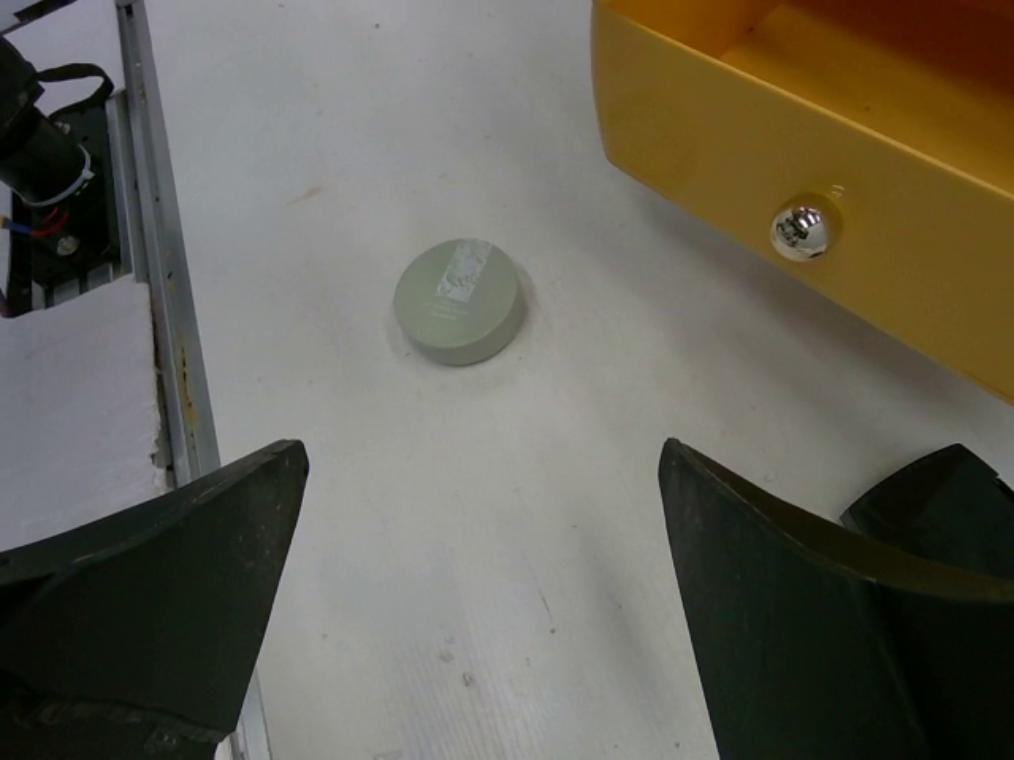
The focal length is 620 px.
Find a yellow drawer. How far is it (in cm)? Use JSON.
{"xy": [740, 106], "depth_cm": 20.9}
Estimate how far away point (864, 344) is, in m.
0.331
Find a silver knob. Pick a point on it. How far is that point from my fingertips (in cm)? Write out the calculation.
Where the fingertips would meet: at (481, 458), depth ≈ 14.9 cm
Silver knob: at (808, 225), depth ≈ 20.9 cm
Forward = object depth − fingertip depth = 20.9 − 14.9 = 6.0 cm
Right of the fingertips ≈ 10.8 cm
Down from the fingertips ≈ -7.2 cm
Straight-line distance = √(forward² + right² + down²) = √(6.0² + 10.8² + (-7.2)²) = 14.3 cm
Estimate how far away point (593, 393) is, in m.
0.352
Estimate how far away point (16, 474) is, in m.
0.413
